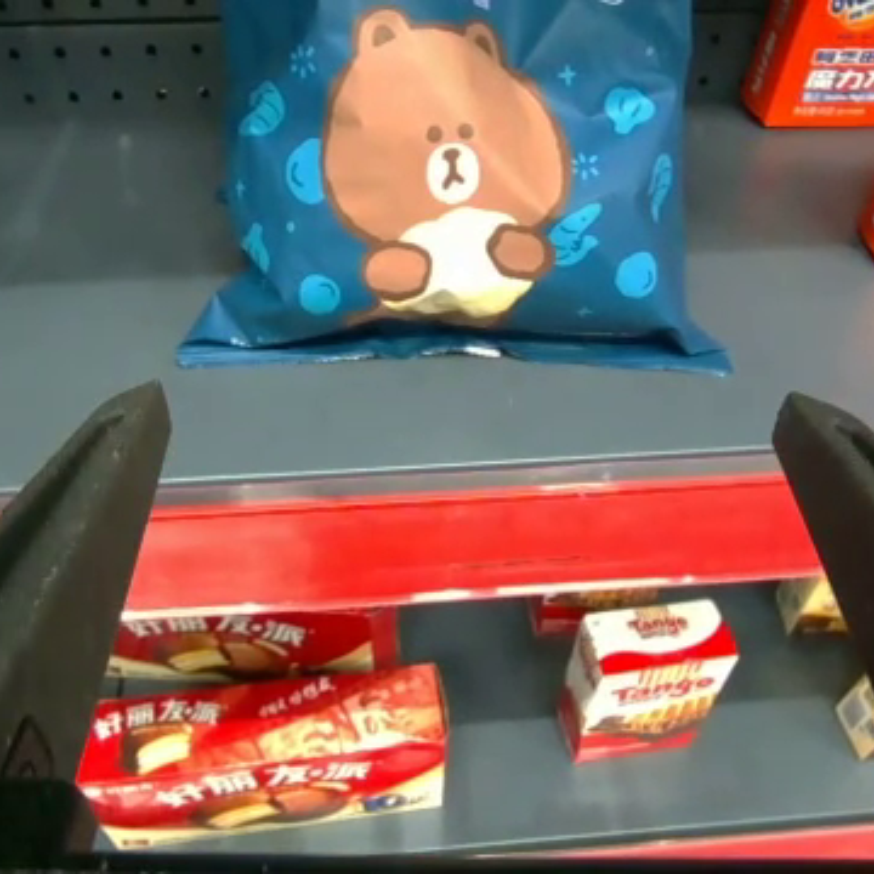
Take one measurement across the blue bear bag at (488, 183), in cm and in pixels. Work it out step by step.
True size ≈ 15.8 cm
Opposite edges: (226, 181), (680, 185)
Size in pixels = √((680 - 226)² + (185 - 181)²) = 454 px
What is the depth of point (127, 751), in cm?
49.0
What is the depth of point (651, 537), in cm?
27.0
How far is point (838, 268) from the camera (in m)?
0.347
